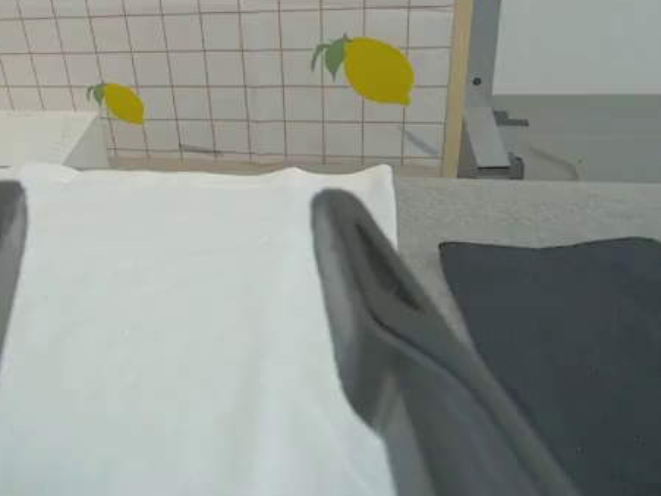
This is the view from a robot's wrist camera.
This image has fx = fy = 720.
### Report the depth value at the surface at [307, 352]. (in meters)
The depth is 0.306 m.

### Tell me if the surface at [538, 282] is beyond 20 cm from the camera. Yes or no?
Yes

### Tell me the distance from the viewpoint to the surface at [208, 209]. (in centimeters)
The surface at [208, 209] sits about 39.4 cm away.

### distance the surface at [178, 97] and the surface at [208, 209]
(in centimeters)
About 57.8 cm apart.

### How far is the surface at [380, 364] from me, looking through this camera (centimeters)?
The camera is 8.7 cm from the surface at [380, 364].

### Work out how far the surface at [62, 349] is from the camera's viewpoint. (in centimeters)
It's 30.1 cm away.

